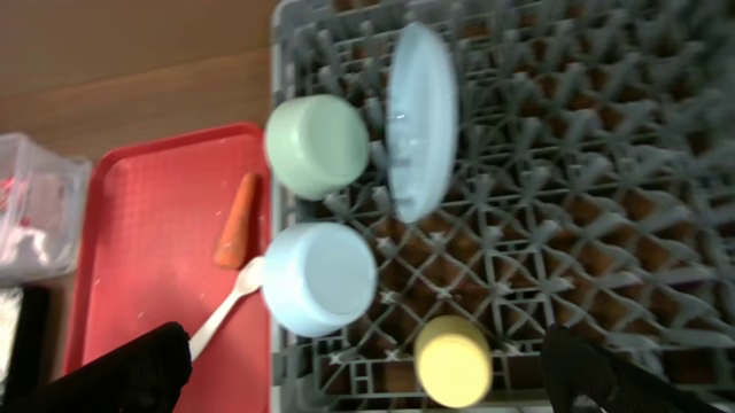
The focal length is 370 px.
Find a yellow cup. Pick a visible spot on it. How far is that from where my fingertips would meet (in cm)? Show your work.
Where the fingertips would meet: at (363, 342), depth: about 9.5 cm
Yellow cup: at (453, 349), depth: about 30.2 cm
Ahead = object depth - fingertip depth = 30.2 - 9.5 = 20.7 cm
Right of the fingertips: about 7.3 cm
Down from the fingertips: about 8.2 cm
Straight-line distance = sqrt(ahead^2 + right^2 + down^2) = sqrt(20.7^2 + 7.3^2 + 8.2^2) = 23.4 cm
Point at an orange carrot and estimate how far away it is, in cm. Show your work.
Location: (231, 251)
Edge pixels: (226, 267), (256, 176)
Apparent span = sqrt((256 - 226)^2 + (267 - 176)^2) = 96 px
Real span: about 12.8 cm
Depth = focal length * real span / apparent span = 370 * 12.8 / 96 = 49.3 cm
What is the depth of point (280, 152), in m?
0.378
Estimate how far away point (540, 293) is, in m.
0.391
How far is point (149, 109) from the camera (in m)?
0.600
